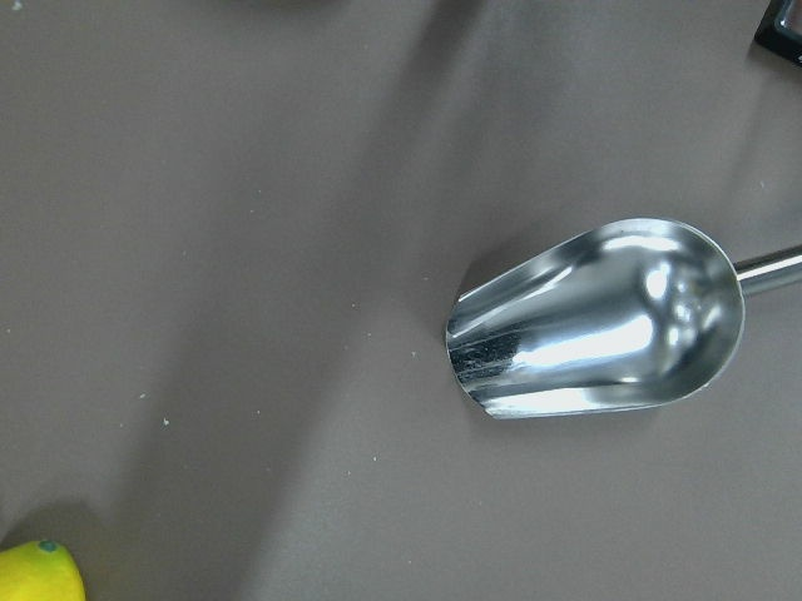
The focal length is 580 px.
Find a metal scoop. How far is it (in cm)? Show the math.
Location: (602, 321)
Edges: (445, 335), (744, 302)
Size in the image = sqrt((744 - 445)^2 + (335 - 302)^2) = 301 px
True size: about 15.2 cm
Distance from the camera = focal length * true size / size in the image = 580 * 15.2 / 301 = 29.3 cm
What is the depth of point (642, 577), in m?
0.322
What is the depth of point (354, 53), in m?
0.323
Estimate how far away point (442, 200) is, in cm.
32.3
